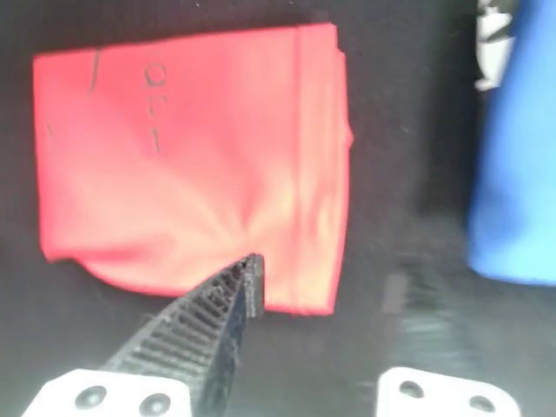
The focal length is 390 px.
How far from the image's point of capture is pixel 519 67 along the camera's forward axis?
0.569ft

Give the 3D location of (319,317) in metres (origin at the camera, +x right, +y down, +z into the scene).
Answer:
(0.018, 0.066, 0.237)

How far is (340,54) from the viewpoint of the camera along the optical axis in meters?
0.221

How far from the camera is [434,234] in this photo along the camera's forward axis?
0.747 ft

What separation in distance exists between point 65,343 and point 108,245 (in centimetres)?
7.4

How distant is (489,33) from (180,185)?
18.6cm

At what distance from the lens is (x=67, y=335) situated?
25.1 cm

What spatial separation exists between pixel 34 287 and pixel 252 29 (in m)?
0.209

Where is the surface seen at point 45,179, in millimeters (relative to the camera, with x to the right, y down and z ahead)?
(-150, -18, 241)

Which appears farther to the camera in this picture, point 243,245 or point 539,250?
point 243,245

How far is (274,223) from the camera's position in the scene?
0.230 metres

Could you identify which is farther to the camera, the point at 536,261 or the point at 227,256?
the point at 227,256

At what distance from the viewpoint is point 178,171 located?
0.769ft

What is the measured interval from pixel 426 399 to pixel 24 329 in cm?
26.8

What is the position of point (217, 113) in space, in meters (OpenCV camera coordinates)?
(-0.042, -0.055, 0.227)

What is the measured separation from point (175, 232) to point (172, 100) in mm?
78

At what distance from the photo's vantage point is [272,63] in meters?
0.222

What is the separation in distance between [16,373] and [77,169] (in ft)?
0.470

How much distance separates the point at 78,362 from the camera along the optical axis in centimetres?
25.2

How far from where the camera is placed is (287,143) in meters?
0.225
